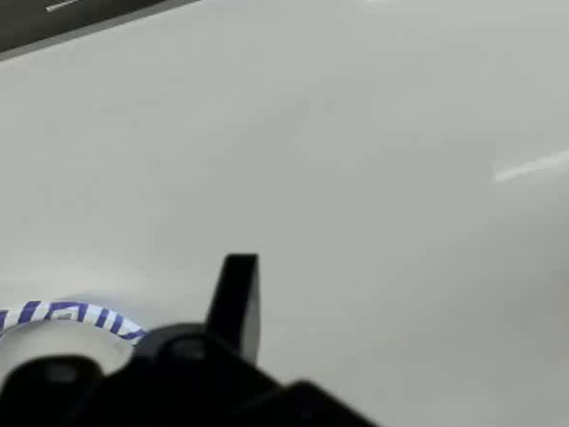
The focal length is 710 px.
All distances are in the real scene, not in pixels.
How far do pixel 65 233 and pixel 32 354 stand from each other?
0.093 meters

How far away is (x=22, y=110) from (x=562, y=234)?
1.185 feet

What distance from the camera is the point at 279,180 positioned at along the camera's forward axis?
45.5 cm

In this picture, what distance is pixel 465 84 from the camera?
1.447 ft

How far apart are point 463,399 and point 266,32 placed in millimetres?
314

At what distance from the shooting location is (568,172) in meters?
0.472

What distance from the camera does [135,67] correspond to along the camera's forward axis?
42.0cm

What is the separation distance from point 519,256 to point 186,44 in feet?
0.879

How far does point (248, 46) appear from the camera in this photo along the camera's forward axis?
42.0 cm

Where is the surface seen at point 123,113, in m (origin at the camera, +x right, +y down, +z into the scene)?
(-0.096, -0.060, 0.429)

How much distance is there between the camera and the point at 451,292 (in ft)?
1.644

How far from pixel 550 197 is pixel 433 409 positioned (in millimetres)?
186

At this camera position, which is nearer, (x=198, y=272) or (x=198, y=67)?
(x=198, y=67)

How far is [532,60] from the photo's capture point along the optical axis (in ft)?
1.441

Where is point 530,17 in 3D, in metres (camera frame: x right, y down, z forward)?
(0.150, -0.119, 0.429)

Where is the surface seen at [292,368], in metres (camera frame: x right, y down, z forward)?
(0.006, 0.112, 0.515)

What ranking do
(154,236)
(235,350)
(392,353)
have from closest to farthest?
(235,350), (154,236), (392,353)

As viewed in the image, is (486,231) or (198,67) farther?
(486,231)

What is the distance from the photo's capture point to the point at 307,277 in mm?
486

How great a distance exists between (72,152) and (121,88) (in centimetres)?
5.0

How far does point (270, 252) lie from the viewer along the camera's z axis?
18.72 inches

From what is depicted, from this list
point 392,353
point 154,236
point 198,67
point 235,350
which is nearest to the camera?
point 235,350
